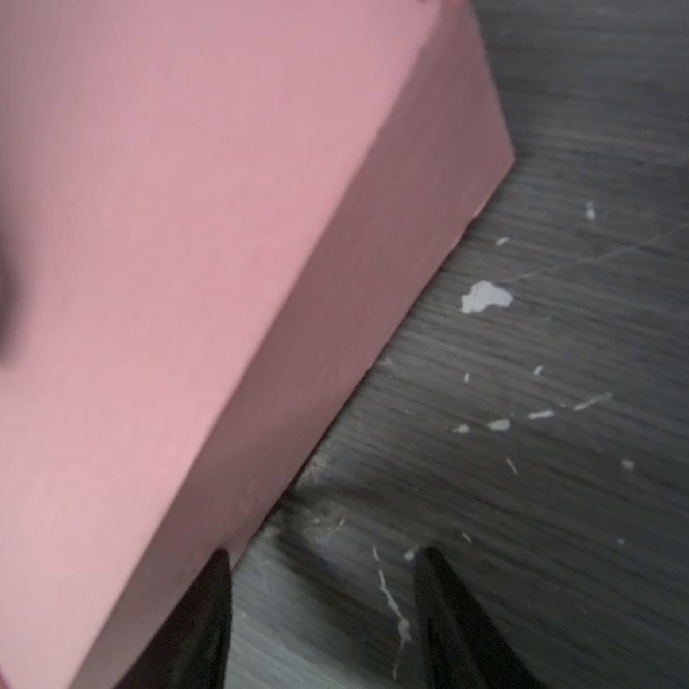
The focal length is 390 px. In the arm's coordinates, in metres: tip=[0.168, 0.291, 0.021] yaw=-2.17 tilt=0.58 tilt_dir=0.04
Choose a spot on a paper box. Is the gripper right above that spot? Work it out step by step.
Paper box: at (204, 182)
Going straight down, the gripper lands at: (337, 545)
Error right in the picture ≈ -0.008 m
Error up in the picture ≈ 0.077 m
Picture right, in the arm's axes = (cos(yaw), sin(yaw)) = (cos(-2.17), sin(-2.17)) = (-0.564, -0.826)
Picture up, in the arm's axes = (-sin(yaw), cos(yaw)) = (0.826, -0.564)
Move = error right · picture right + error up · picture up = -0.008 · (-0.564, -0.826) + 0.077 · (0.826, -0.564) = (0.068, -0.037) m
New position = tip + move = (0.168, 0.291) + (0.068, -0.037) = (0.236, 0.254) m
Length of the move = √(0.068² + (-0.037)²) = 0.077 m
Lined up (within 0.02 m)? 0.077 ≥ 0.02, so no
